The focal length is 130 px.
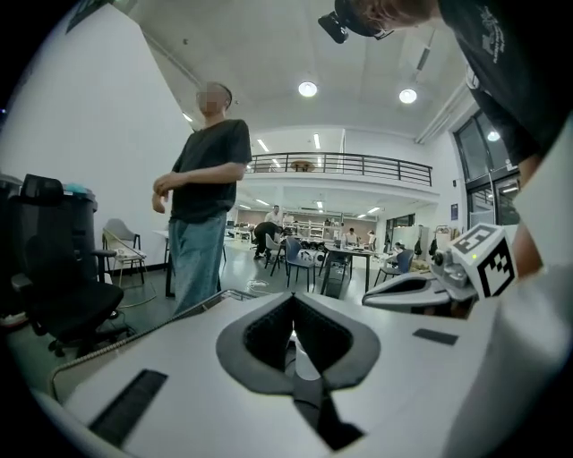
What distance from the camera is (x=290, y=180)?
406.2cm

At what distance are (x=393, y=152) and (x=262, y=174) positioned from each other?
455.7cm

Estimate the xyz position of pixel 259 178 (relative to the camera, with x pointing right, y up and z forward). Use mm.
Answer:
(-944, 1677, 4321)

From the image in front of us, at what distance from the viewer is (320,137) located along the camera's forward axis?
5396 millimetres

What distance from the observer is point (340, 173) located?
12.595 ft

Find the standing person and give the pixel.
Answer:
(210,170)

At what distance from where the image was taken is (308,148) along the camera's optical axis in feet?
20.712

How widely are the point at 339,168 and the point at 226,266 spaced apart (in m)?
4.237

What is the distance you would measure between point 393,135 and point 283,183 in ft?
14.354

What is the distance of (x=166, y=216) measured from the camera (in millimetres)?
1719

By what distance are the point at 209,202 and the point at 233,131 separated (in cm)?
40.3

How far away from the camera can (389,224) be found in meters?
5.865

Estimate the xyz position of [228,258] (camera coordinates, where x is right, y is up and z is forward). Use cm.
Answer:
(-151.0, -76.8, 328.0)

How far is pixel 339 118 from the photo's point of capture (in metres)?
3.729

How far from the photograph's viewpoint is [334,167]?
4.126 meters

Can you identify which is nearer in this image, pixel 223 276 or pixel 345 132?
pixel 223 276

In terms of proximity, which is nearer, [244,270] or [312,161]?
[244,270]

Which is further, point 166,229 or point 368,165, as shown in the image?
point 368,165
